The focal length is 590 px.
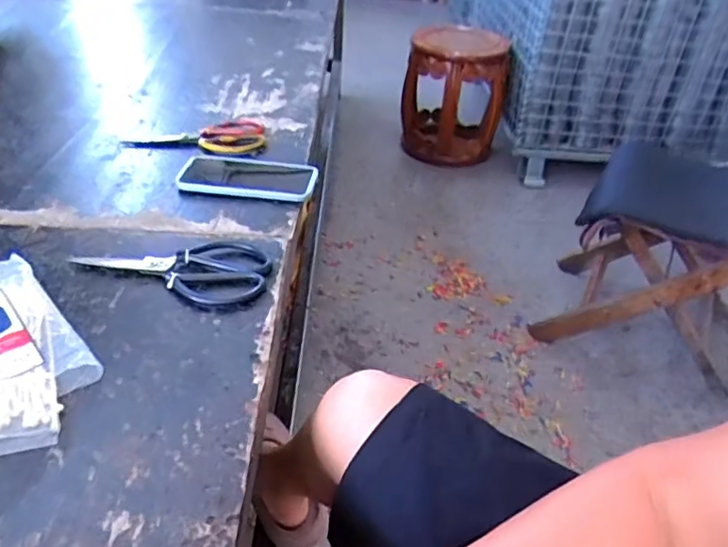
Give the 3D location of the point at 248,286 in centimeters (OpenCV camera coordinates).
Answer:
(-11.5, 1.3, 58.6)

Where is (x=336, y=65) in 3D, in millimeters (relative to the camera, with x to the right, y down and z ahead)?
(-94, -700, 1976)

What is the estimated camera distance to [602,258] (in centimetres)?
149.3

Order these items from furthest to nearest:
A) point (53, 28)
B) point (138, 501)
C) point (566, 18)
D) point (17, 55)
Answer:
1. point (566, 18)
2. point (53, 28)
3. point (17, 55)
4. point (138, 501)

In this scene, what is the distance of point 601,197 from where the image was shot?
46.87 inches

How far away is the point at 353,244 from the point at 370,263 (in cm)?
7.9

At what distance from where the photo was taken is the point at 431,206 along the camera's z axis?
1717mm

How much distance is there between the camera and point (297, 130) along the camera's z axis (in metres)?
0.876

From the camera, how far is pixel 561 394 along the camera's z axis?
1237mm

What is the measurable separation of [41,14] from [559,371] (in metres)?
1.368

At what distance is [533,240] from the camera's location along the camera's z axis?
1.637 meters

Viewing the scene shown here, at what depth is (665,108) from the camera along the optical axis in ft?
5.580

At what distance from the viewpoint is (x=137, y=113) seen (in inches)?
35.76

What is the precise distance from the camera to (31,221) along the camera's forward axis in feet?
2.154

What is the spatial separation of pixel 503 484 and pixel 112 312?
1.244ft

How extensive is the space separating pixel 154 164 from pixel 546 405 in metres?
0.891

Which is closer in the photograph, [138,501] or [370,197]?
[138,501]

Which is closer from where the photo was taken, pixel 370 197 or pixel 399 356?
pixel 399 356

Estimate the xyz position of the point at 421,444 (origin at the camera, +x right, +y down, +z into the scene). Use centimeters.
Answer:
(4.4, 12.8, 44.1)

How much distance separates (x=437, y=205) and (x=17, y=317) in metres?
1.338

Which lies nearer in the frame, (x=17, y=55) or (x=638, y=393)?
(x=17, y=55)

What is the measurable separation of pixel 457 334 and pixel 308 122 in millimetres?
645

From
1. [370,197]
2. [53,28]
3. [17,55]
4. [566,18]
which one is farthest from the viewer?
[370,197]
